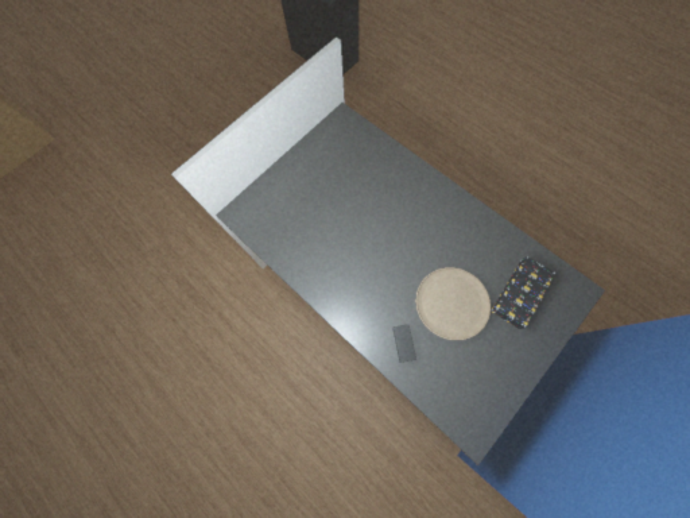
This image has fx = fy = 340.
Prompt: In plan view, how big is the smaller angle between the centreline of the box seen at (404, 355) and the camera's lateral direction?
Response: Approximately 81°

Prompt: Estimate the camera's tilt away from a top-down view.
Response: Approximately 19°

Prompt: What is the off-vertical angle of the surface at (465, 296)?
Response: Approximately 90°

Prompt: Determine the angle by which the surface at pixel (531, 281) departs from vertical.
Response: Approximately 90°

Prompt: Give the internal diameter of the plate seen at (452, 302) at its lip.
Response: Approximately 0.237 meters

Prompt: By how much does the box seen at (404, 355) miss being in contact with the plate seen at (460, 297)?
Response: Approximately 0.043 meters

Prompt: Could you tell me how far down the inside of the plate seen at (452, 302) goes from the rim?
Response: Approximately 0.015 meters

